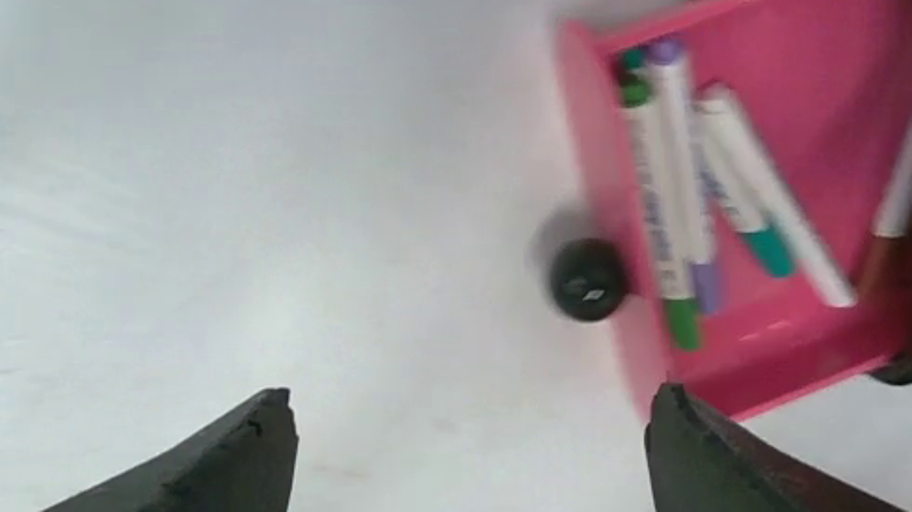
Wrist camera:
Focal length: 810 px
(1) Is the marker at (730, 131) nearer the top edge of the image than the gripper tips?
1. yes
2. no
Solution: 1
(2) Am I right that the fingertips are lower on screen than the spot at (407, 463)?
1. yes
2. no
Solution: 2
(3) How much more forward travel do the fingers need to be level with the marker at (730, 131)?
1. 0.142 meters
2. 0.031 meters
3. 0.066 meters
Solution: 1
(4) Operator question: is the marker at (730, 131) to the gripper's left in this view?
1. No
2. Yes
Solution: 1
